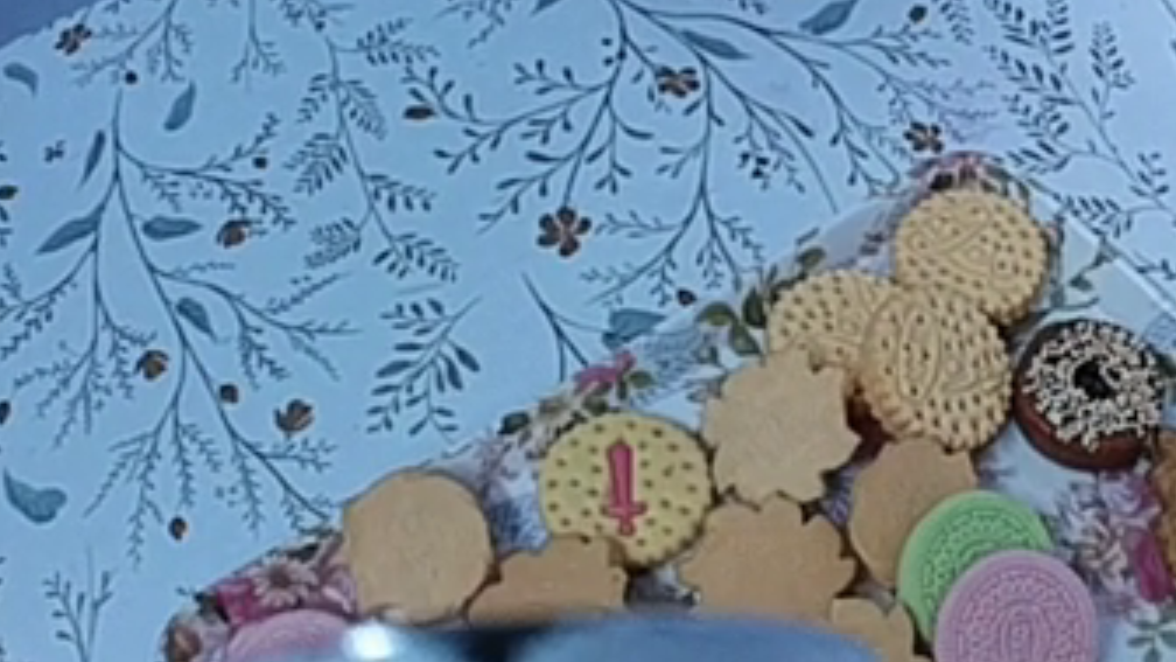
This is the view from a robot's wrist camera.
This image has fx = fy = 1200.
- To grasp the golden cookie located at [628, 474], what opening width is needed?
- About 45 mm.
